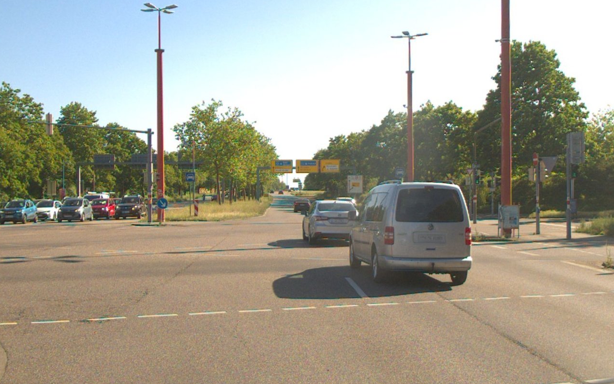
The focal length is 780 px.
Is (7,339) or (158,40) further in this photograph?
(158,40)

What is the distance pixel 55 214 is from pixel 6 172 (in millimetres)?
22987

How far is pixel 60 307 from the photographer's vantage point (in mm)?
11036

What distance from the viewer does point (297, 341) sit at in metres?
8.65

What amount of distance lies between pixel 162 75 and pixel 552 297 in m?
38.2

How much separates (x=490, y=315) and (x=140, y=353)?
5.12 metres

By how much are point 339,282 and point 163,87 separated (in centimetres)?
3550

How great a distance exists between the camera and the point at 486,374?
23.3 feet

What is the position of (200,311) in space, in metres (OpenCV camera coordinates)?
(-1.48, 1.58, 10.69)

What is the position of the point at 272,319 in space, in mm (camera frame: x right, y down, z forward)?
(-448, 1585, 10072)

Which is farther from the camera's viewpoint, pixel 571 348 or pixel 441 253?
pixel 441 253

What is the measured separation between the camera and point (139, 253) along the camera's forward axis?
21.0 metres

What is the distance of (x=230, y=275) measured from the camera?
1548 cm

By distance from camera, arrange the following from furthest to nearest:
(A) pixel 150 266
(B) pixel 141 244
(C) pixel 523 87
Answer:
(C) pixel 523 87
(B) pixel 141 244
(A) pixel 150 266

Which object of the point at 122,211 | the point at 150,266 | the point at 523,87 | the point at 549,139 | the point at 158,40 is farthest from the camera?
the point at 523,87

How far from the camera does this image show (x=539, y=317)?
1059 cm

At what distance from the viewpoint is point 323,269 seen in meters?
16.9

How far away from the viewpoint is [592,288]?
46.0 ft

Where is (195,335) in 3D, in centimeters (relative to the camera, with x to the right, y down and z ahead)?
(-129, 158, 892)

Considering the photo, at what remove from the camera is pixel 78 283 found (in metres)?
13.8

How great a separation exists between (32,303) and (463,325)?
20.5 feet

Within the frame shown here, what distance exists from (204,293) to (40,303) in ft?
8.55
